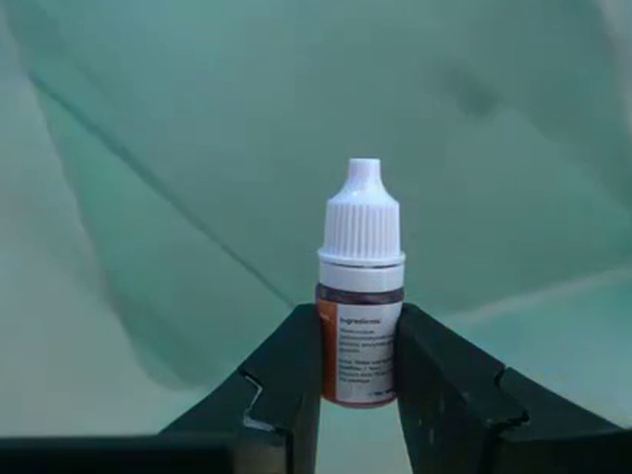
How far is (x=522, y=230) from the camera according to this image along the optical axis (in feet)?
0.488

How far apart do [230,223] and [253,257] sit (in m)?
0.013

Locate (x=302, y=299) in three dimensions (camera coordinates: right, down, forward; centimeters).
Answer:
(-0.4, 2.0, 16.1)

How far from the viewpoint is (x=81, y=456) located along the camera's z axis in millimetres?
35

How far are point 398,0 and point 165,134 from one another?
0.081 m

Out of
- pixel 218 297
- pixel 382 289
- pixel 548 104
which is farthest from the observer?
pixel 218 297

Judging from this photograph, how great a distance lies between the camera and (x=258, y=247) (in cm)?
16.1

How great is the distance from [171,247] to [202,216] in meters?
0.015

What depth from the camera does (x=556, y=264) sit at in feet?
0.487

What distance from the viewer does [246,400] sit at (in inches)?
2.61

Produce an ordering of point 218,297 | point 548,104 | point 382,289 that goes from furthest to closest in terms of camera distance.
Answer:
point 218,297
point 548,104
point 382,289

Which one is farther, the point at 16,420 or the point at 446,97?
the point at 16,420

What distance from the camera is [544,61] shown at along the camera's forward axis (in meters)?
0.143

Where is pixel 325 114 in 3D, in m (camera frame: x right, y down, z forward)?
(0.003, -0.037, 0.153)

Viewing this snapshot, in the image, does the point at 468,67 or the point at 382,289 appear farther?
the point at 468,67

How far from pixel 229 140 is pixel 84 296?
73mm

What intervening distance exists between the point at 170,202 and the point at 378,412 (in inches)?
3.74

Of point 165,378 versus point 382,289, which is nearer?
point 382,289

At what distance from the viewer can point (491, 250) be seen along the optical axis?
15.1 cm

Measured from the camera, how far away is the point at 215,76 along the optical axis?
0.513 feet

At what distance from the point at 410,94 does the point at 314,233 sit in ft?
0.165

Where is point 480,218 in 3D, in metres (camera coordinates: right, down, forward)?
(0.049, -0.006, 0.150)

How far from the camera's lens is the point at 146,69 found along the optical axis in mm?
159
